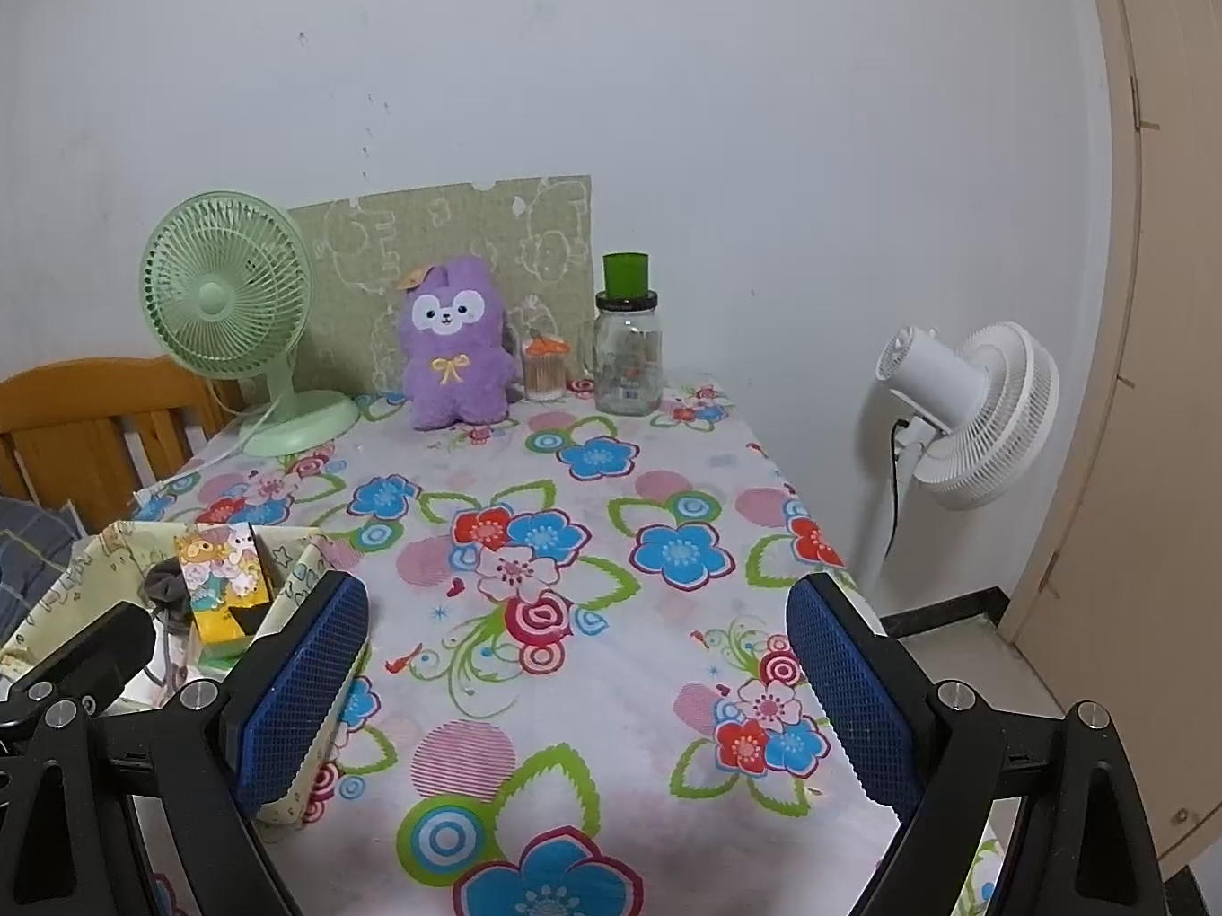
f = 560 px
> Depth estimate for the purple plush toy, please. No need to be exact. Spell it out.
Six hundred fifty-seven millimetres
> Tell me how wide the purple plush toy is. No need to be exact. Spell it out.
One hundred twenty-six millimetres
> distance camera the white fan
No need to be exact. Spell it out.
Six hundred eleven millimetres
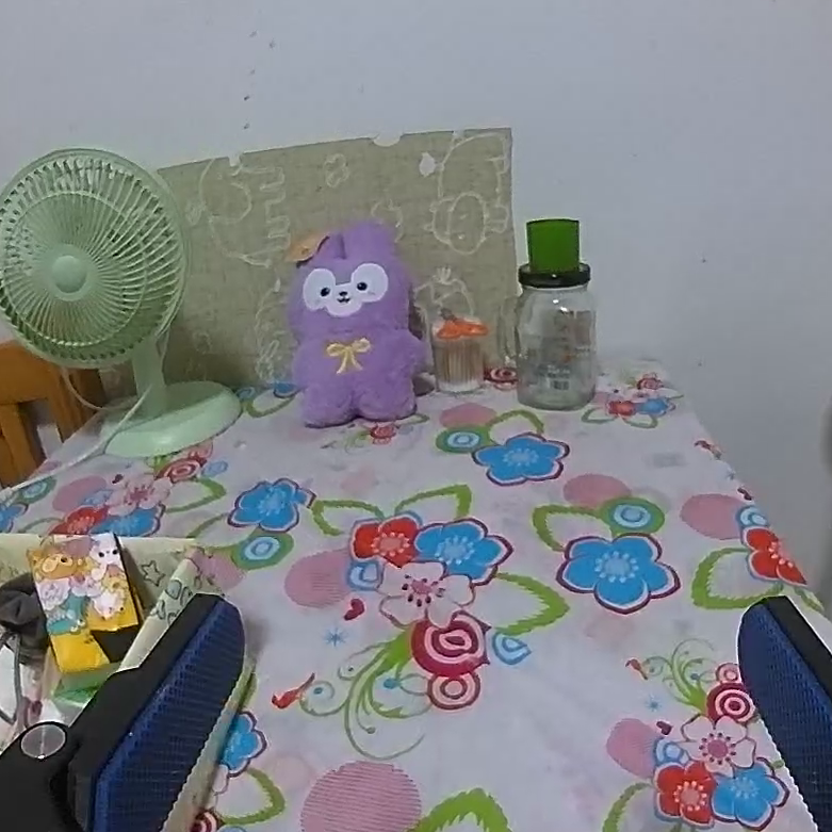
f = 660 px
> Depth estimate for the purple plush toy, please. No need to be exact. Spell it out.
Six hundred sixty-one millimetres
